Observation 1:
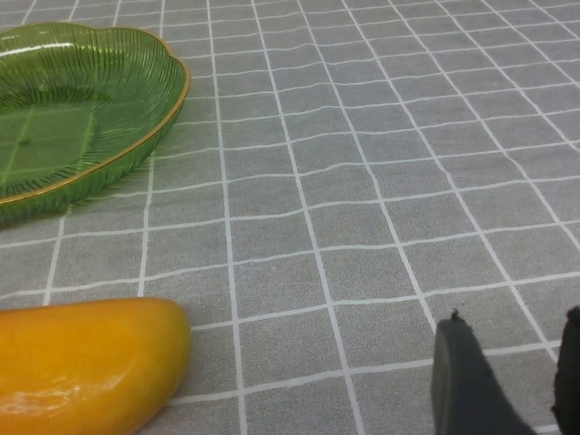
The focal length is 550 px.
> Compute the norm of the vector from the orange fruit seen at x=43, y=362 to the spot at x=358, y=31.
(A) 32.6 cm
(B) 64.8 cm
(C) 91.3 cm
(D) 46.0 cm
(D)
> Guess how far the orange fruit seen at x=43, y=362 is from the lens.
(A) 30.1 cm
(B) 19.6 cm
(B)
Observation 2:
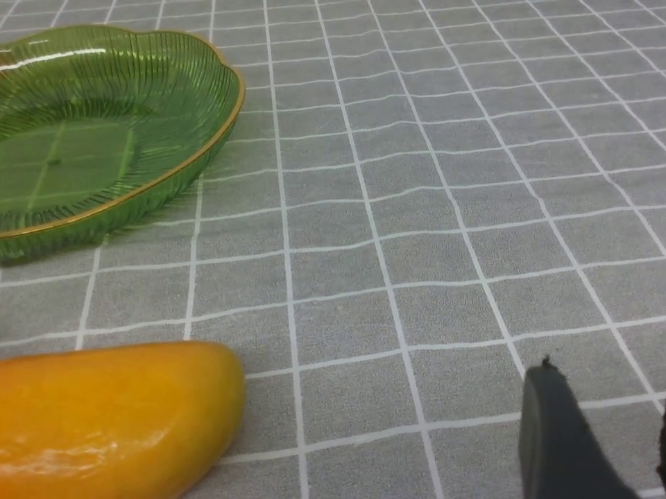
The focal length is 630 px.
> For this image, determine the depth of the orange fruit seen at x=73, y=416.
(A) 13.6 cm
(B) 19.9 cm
(B)
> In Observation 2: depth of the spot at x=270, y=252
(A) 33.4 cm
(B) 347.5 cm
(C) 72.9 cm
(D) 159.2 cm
(A)
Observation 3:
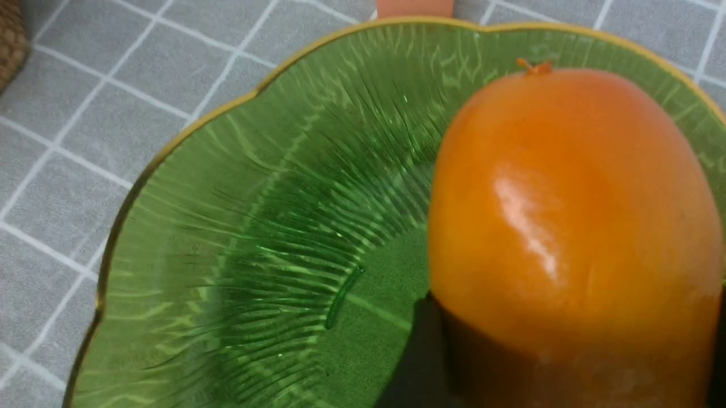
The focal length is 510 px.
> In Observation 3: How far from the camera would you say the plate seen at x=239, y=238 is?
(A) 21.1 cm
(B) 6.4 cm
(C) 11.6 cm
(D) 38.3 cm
(A)
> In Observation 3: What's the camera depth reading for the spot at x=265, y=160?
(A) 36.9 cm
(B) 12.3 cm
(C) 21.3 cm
(C)
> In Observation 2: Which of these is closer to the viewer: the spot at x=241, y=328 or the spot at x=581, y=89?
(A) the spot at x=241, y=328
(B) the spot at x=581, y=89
(A)
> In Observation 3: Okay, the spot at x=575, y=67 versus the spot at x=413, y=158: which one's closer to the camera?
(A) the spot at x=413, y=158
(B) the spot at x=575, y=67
(B)
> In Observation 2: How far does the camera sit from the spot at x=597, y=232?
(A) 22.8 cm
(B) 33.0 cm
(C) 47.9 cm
(B)
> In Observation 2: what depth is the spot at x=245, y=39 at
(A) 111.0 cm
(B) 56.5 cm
(B)
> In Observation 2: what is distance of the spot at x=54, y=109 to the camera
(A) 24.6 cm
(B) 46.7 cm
(B)
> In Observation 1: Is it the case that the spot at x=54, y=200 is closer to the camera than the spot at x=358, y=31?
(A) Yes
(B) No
(A)
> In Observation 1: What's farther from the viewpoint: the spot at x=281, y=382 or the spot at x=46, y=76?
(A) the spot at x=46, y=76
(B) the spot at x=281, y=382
(A)
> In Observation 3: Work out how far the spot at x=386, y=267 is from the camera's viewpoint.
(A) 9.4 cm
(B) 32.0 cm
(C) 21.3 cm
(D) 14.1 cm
(C)
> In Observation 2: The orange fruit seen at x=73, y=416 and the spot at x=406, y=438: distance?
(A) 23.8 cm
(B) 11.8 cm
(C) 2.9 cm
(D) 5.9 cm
(B)
